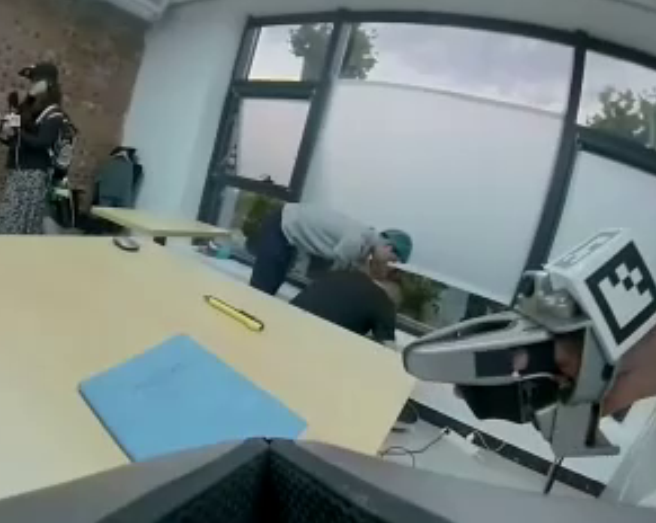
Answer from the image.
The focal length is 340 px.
Tell me the distance from the viewpoint to the spot at column 375, row 467.
A: 0.09 metres
B: 0.05 metres
Answer: A
Say whether the spot at column 194, row 93 sits closer to the lens than the notebook located at column 190, row 397 does.
A: No
B: Yes
Answer: A
The spot at column 384, row 348 and the spot at column 307, row 14: which is further from the camera?
A: the spot at column 384, row 348
B: the spot at column 307, row 14
Answer: B
how far between the notebook located at column 190, row 397 and the spot at column 375, row 467
A: 0.69 metres
B: 0.32 metres
C: 1.48 metres
D: 3.17 metres
Answer: B
Which is the closer of the two, the spot at column 145, row 433 or the spot at column 474, row 273?
A: the spot at column 474, row 273
B: the spot at column 145, row 433
Answer: B
How far from the spot at column 307, row 14 is the spot at column 145, row 433?
A: 3.28 metres
B: 4.84 metres
C: 2.22 metres
D: 7.13 metres
Answer: A
Estimate how far from the lens the spot at column 499, row 255 is.
A: 2.11 metres
B: 3.49 metres
Answer: A
Determine the distance from the spot at column 499, row 255 to the spot at column 194, row 93.
A: 1.28 metres
B: 1.88 metres
C: 4.08 metres
D: 2.77 metres
Answer: D
